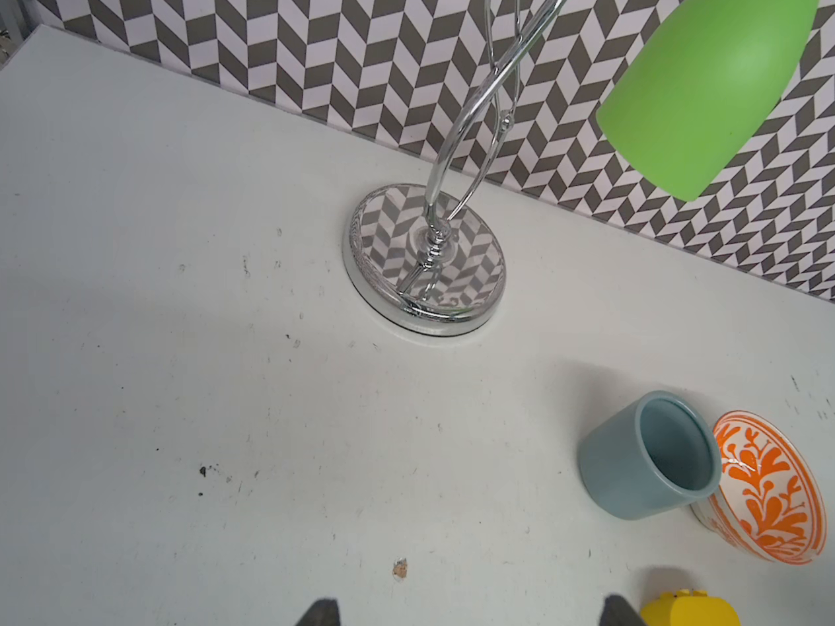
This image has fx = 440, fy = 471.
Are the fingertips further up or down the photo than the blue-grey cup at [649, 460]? Down
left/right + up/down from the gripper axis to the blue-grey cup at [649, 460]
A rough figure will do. 13 cm right, 10 cm down
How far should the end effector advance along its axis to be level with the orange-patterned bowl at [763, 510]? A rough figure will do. 23 cm
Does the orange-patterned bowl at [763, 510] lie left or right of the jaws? Right
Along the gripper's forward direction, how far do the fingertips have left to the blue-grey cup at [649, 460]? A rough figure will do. 17 cm
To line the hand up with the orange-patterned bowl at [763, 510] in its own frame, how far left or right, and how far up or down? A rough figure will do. 27 cm right, 20 cm down
